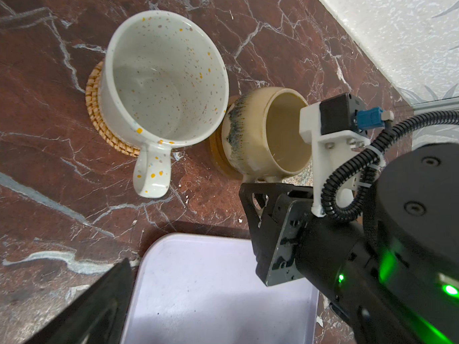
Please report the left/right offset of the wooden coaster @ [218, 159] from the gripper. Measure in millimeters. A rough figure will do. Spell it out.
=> Left by twenty-two millimetres.
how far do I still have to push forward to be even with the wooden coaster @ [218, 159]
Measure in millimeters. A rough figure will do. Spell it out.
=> One hundred eighty-three millimetres.
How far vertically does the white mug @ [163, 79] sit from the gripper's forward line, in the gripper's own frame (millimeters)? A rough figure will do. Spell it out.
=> Up by forty millimetres.
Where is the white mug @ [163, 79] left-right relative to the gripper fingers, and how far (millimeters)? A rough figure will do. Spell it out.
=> Left by seventy-seven millimetres.
